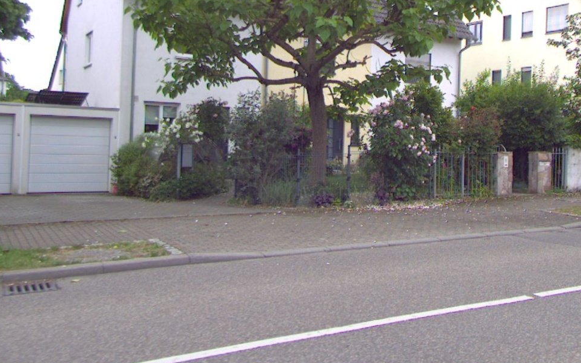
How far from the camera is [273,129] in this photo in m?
12.6

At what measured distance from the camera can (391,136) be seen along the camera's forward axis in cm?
1223

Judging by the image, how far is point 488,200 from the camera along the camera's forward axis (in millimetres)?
12912

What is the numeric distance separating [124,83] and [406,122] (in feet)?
33.7

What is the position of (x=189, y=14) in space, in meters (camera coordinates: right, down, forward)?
(-2.23, -3.58, 13.02)

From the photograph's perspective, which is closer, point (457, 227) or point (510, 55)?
point (457, 227)

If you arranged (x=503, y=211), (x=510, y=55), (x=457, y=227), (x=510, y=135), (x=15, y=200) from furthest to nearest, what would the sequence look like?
(x=510, y=55) → (x=510, y=135) → (x=15, y=200) → (x=503, y=211) → (x=457, y=227)

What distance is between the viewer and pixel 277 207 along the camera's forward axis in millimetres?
11241

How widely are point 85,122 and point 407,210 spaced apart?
11.5 meters

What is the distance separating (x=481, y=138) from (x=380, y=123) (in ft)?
11.5

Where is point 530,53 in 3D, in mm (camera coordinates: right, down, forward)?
(12032, -6155, 28886)

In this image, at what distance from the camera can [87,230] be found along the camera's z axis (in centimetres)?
847

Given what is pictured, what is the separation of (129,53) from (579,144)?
13.7m

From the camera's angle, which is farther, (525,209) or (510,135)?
(510,135)

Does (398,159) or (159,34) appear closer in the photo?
(398,159)

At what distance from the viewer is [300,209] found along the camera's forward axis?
36.2 feet

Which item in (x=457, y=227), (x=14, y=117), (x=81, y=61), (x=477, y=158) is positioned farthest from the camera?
(x=81, y=61)

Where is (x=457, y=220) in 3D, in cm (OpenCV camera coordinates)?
(289, 65, 1022)

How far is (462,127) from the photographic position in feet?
46.0

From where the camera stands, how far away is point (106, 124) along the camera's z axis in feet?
61.6

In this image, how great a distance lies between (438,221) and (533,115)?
24.4 ft

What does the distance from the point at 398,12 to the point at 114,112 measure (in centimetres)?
1066

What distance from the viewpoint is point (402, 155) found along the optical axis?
12.8 meters
